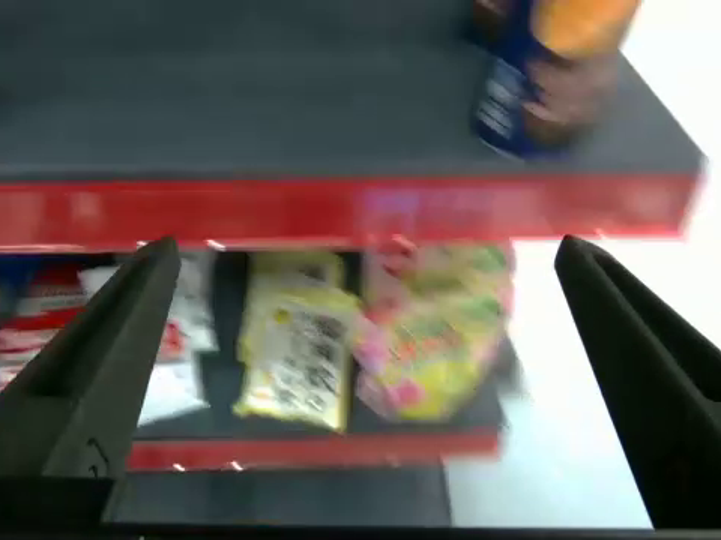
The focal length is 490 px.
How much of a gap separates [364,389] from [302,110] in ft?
1.325

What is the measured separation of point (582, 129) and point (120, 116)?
0.923 feet

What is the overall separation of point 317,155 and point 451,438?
1.625ft

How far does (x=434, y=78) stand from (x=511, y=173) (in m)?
0.106

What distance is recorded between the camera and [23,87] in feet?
1.046

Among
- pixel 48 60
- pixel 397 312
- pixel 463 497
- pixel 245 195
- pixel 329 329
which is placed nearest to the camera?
pixel 245 195

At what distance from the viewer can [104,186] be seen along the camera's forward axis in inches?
10.36

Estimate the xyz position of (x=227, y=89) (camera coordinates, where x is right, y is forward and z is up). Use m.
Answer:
(-0.091, 0.327, 0.123)

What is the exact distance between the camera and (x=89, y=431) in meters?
0.075

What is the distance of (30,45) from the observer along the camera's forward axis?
0.356 m

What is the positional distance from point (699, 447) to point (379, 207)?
8.74 inches

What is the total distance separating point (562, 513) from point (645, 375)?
1.234 m

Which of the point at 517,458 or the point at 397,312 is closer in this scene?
the point at 397,312

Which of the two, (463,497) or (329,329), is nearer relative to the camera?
(329,329)

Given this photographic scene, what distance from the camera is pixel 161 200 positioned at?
270 millimetres

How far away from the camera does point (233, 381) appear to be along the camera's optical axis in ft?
2.135

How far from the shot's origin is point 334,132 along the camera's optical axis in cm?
30.0

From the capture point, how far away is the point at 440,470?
3.423 ft

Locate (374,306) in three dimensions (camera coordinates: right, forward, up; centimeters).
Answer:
(1.4, 52.6, -4.0)

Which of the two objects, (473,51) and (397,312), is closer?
(473,51)

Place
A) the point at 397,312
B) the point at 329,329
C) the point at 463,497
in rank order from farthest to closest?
1. the point at 463,497
2. the point at 329,329
3. the point at 397,312

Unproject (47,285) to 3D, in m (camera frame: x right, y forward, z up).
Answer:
(-0.481, 0.715, -0.024)

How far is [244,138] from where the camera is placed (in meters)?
0.292
